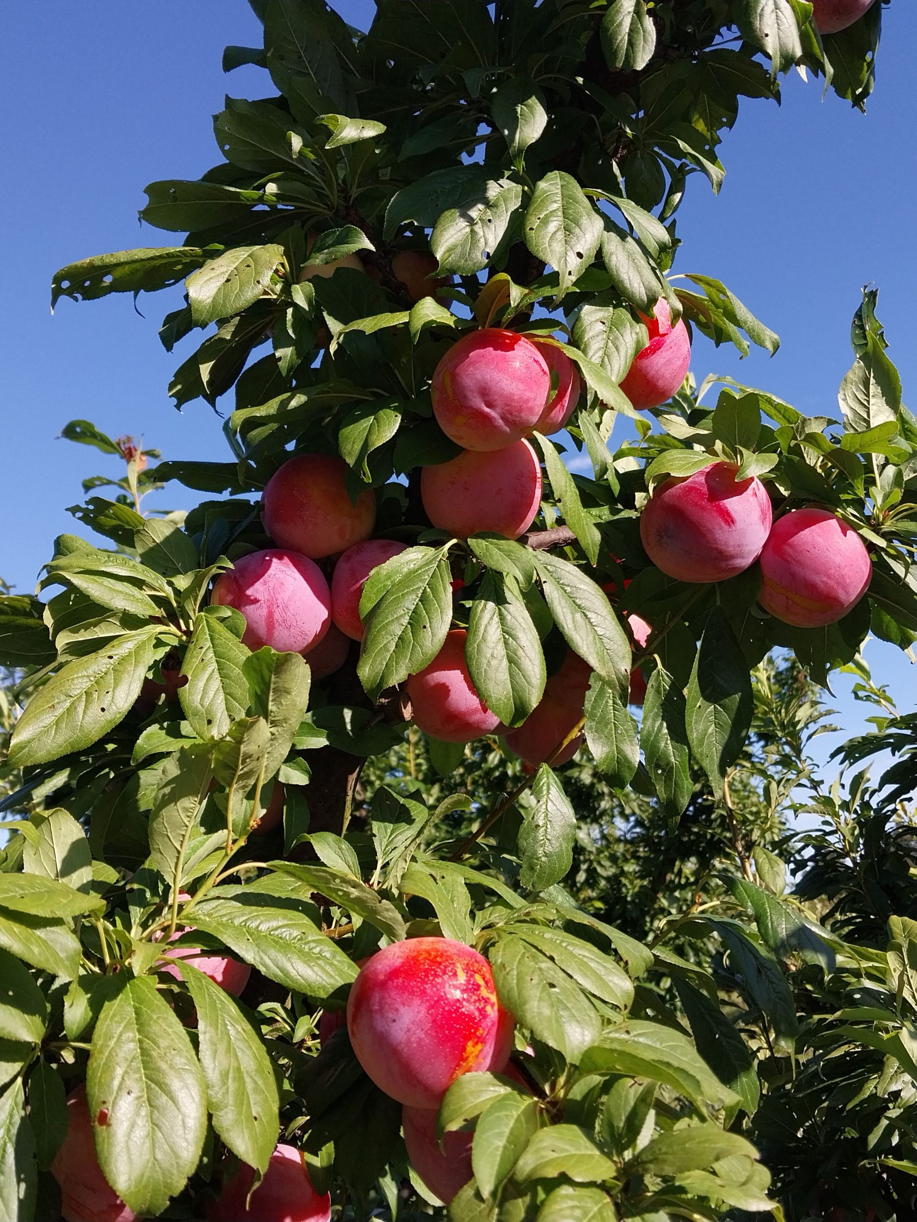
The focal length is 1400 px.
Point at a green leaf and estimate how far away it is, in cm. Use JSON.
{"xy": [144, 1099], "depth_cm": 45.9}
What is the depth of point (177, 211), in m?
0.68
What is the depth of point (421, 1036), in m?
0.50
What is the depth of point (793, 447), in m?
0.67
